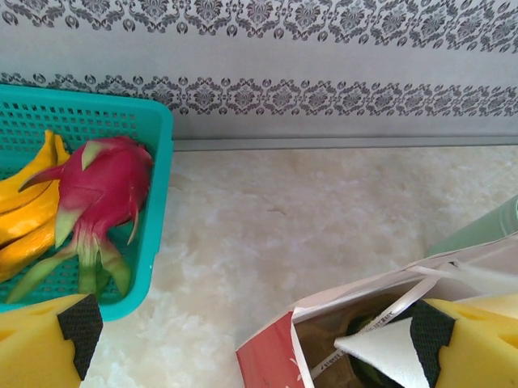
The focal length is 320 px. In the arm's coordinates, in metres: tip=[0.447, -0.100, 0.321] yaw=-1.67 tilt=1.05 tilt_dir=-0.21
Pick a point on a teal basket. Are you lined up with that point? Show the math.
Teal basket: at (82, 117)
Going straight down, the gripper lands at: (201, 378)
Offset right in the picture ~ -0.182 m
Offset up in the picture ~ 0.278 m
Picture right, in the arm's axes = (cos(yaw), sin(yaw)) = (cos(-1.67), sin(-1.67)) = (-0.099, -0.995)
Picture up, in the arm's axes = (-sin(yaw), cos(yaw)) = (0.995, -0.099)
Move = offset right * picture right + offset up * picture up = -0.182 * (-0.099, -0.995) + 0.278 * (0.995, -0.099) = (0.295, 0.154) m
New position = tip + move = (0.447, -0.100) + (0.295, 0.154) = (0.742, 0.054) m
Length of the move = sqrt(0.295**2 + 0.154**2) = 0.333 m
Lined up (within 0.02 m)? 0.333 >= 0.02, so no
